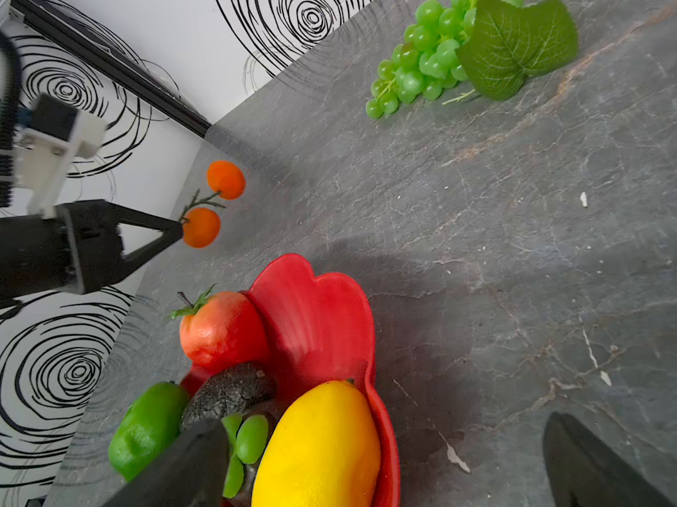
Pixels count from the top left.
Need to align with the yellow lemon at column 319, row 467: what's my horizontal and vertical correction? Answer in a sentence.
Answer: Go 30 mm to the left and 87 mm down.
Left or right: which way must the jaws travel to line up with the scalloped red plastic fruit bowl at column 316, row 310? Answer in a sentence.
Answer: Pretty sure it's left.
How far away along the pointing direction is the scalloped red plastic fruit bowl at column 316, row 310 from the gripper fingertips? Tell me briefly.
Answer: Looks like 158 mm.
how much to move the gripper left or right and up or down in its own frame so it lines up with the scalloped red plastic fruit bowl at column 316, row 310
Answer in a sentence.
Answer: To line the gripper up with the scalloped red plastic fruit bowl at column 316, row 310 in its own frame, it should move 49 mm to the left and 89 mm down.
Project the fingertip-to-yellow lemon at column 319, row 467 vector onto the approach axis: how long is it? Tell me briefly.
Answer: 45 mm or so.
